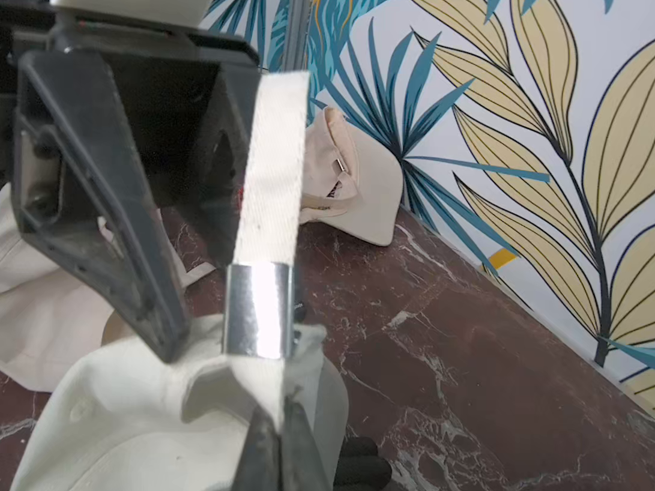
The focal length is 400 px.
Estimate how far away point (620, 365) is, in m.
0.47
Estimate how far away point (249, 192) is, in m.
0.11
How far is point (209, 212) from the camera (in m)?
0.16
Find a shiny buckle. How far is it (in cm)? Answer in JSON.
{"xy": [260, 309], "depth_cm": 9.5}
